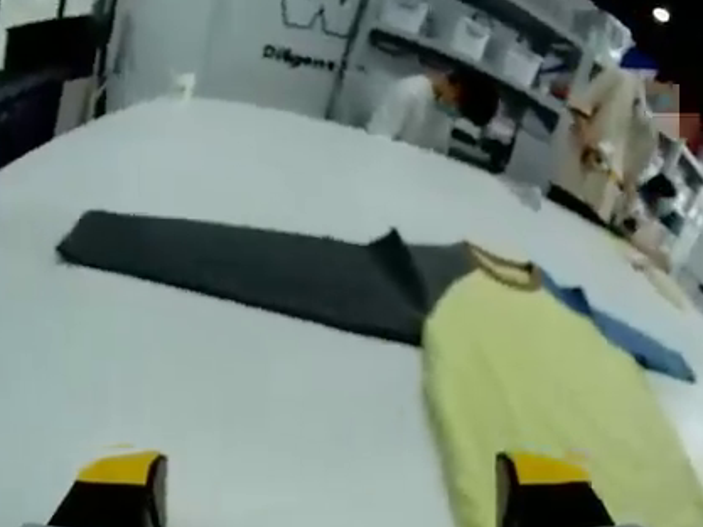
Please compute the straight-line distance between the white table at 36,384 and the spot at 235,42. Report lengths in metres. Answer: 2.70
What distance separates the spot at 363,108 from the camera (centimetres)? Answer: 161
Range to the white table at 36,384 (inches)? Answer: 5
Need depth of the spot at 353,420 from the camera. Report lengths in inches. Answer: 8
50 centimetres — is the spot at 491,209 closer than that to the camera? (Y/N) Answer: N.
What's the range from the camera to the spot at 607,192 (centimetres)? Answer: 127
